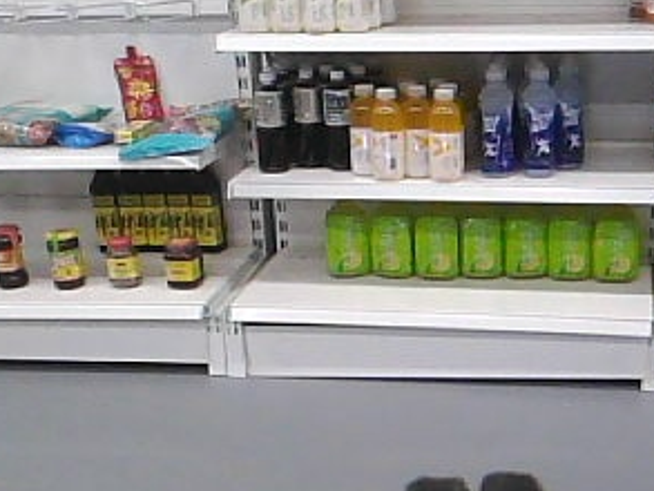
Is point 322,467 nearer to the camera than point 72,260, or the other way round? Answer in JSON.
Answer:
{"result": "point 322,467"}
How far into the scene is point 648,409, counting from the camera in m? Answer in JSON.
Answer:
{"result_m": 2.08}
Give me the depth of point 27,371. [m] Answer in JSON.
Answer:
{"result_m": 2.48}
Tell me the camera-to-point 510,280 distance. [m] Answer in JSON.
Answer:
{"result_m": 2.36}
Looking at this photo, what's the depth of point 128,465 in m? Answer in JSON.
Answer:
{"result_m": 2.06}
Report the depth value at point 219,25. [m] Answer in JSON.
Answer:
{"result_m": 2.55}
